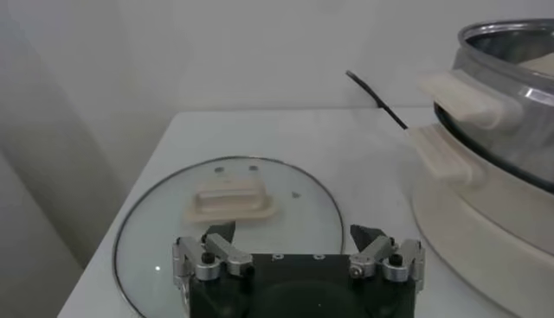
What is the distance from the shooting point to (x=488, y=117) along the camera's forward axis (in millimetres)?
211

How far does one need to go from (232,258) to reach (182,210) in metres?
0.25

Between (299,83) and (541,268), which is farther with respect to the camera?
(299,83)

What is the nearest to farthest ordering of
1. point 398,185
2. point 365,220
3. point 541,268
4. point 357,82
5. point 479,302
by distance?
point 541,268 → point 479,302 → point 365,220 → point 398,185 → point 357,82

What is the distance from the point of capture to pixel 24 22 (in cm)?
50.6

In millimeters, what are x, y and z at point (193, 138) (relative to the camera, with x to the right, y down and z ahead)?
(-158, -40, 528)

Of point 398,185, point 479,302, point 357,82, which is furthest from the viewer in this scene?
point 357,82

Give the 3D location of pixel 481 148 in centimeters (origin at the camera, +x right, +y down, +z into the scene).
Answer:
(17.7, -1.0, 24.5)

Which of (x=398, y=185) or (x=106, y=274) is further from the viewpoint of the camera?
(x=398, y=185)

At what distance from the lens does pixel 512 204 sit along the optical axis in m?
0.23

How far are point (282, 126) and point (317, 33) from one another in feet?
0.61

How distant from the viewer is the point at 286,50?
553 mm

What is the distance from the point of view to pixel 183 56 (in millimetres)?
552

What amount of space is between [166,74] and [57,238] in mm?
431

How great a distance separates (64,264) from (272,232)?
56.9 cm

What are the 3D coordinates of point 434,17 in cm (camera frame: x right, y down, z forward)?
(29.1, -26.6, 52.7)

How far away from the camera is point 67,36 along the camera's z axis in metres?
0.52

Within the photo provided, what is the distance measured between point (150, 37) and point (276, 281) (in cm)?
54.2

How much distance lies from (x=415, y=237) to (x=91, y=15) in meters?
0.64

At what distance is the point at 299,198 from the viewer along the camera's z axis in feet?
1.32

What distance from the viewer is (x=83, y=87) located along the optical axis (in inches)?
22.64

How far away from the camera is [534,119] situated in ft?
0.67

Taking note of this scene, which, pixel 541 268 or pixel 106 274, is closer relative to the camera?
pixel 541 268
